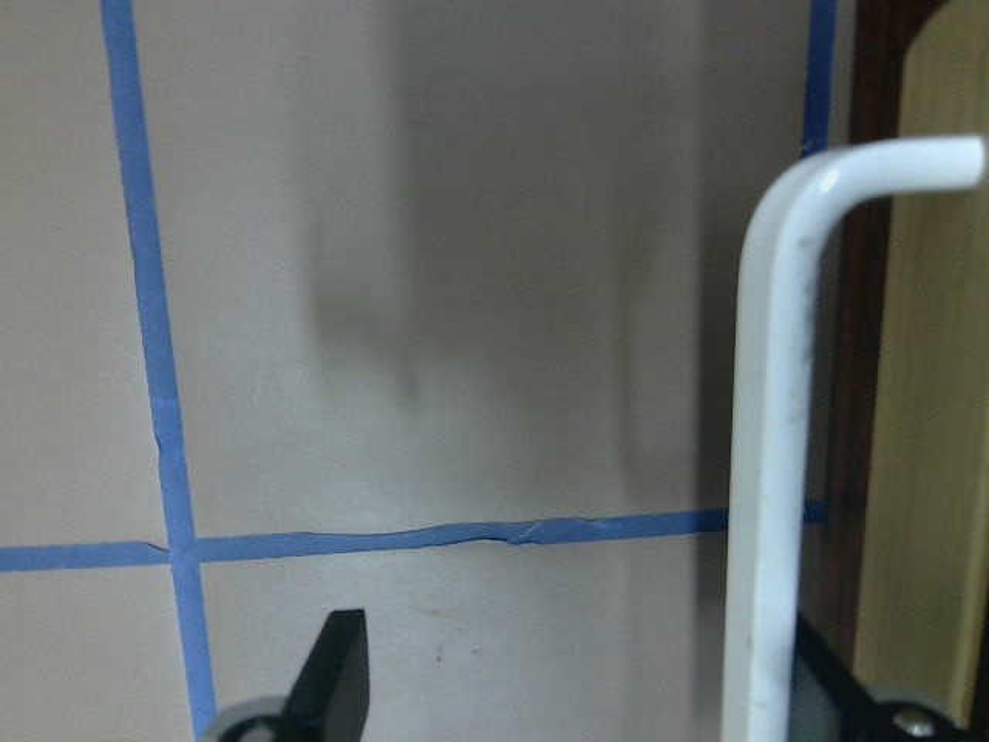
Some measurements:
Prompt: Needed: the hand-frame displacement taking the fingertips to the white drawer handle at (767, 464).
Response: Should be 41 mm to the right, 41 mm up and 14 mm back.

